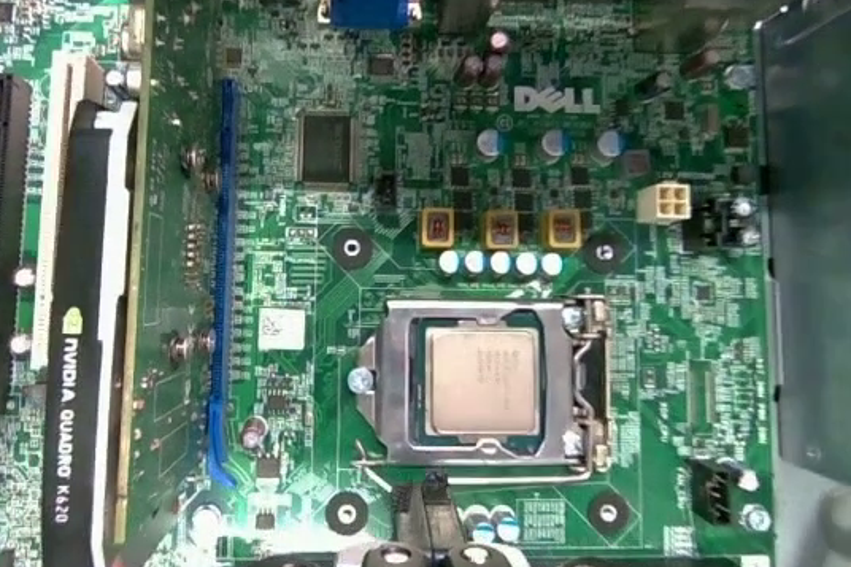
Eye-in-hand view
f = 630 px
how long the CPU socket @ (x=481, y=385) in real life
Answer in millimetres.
68 mm.
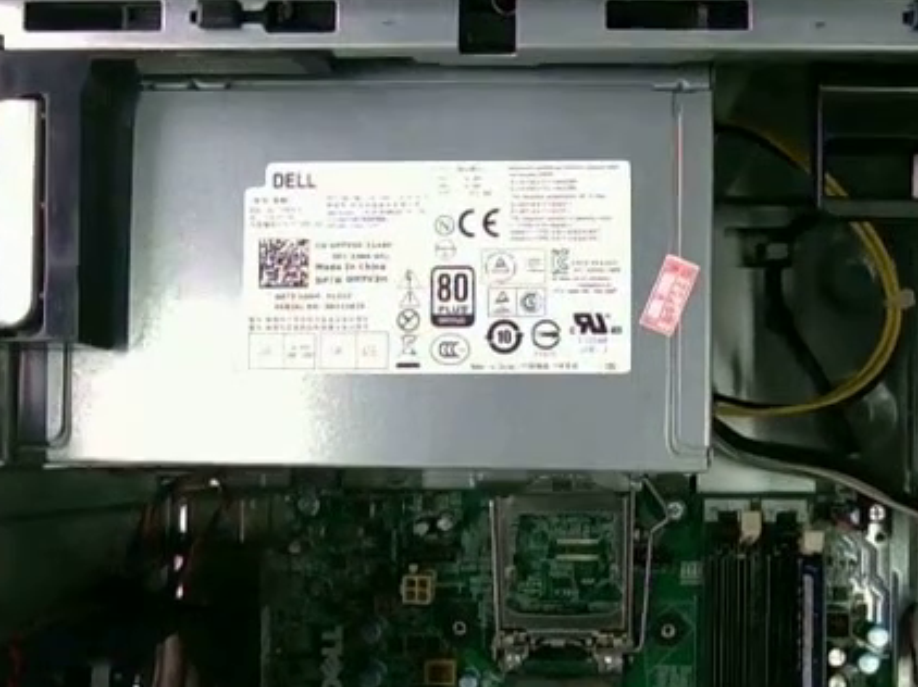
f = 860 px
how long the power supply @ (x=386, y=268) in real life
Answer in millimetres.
115 mm.
